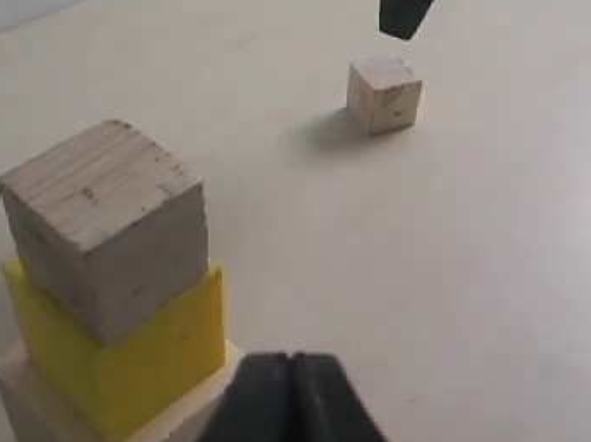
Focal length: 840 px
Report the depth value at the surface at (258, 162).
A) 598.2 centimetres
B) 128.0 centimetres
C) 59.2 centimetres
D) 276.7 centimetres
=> C
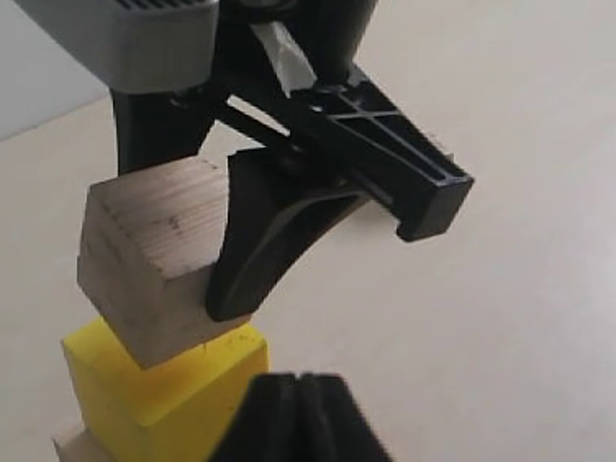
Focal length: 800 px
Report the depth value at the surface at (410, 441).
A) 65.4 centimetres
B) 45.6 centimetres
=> B
